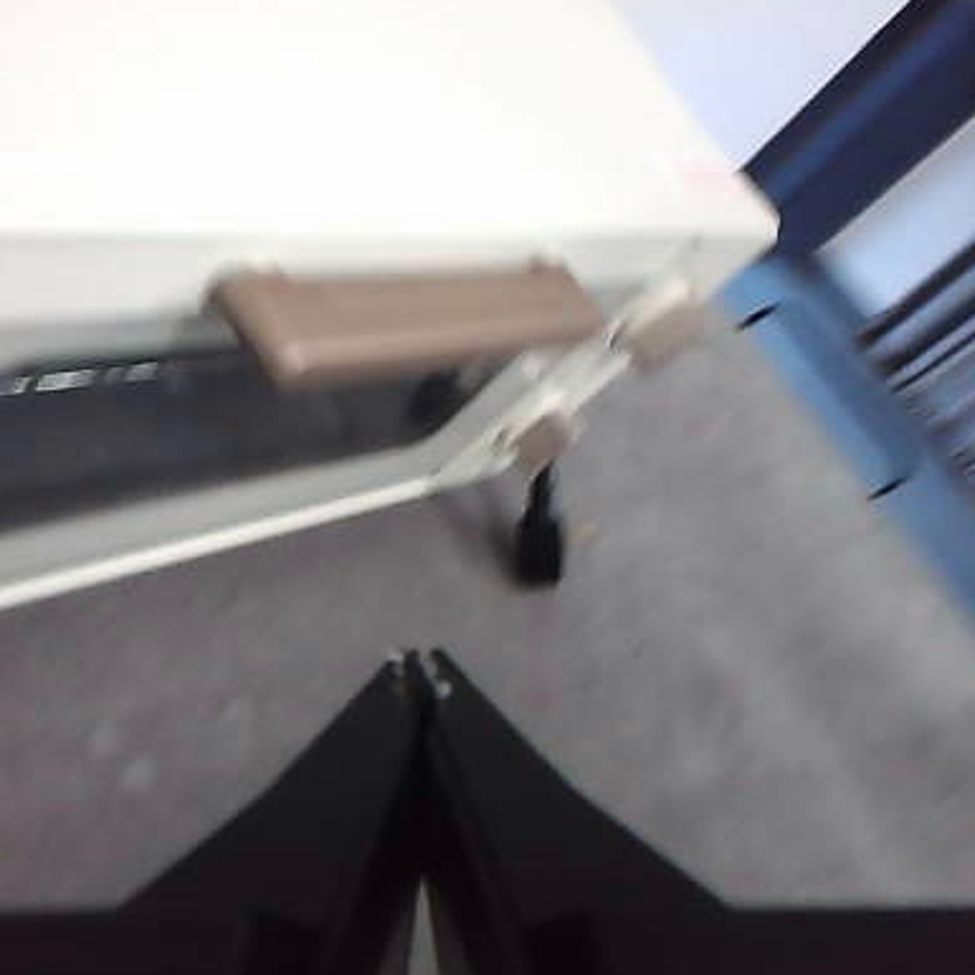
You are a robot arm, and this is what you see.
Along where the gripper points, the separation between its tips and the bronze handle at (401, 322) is 171 mm.
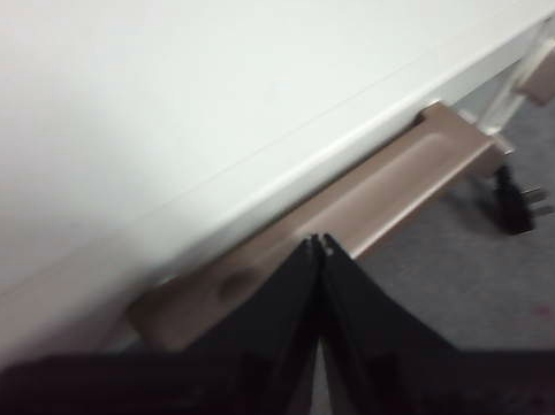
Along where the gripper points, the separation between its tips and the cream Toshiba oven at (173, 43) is 76 mm.
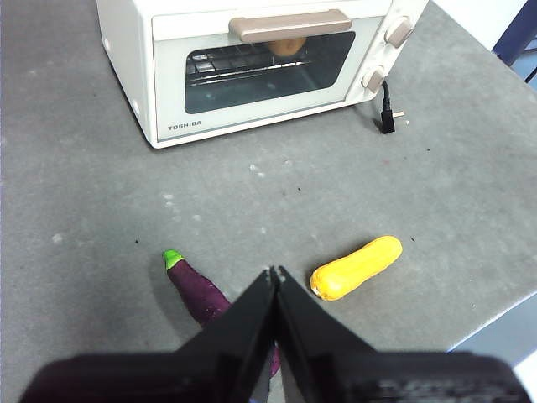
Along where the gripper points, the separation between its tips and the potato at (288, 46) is 372 mm.
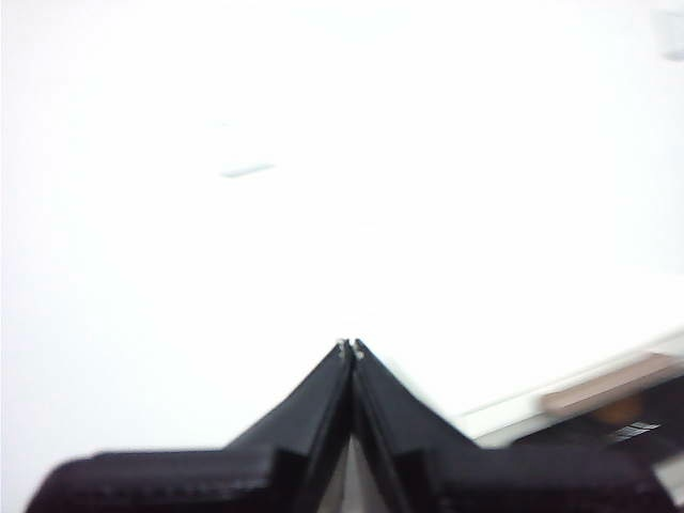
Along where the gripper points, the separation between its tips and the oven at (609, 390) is 263 mm.
